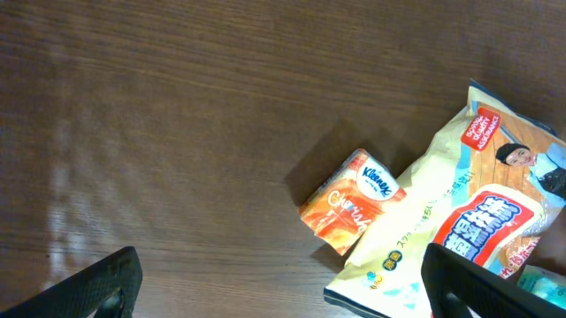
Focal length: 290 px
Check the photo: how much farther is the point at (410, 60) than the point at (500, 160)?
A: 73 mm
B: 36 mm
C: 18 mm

B: 36 mm

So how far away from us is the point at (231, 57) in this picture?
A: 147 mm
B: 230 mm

B: 230 mm

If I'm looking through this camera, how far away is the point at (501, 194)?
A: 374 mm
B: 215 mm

B: 215 mm

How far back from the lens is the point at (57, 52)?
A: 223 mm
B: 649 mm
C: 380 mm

A: 223 mm

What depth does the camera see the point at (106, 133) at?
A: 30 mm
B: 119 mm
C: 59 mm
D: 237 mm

D: 237 mm

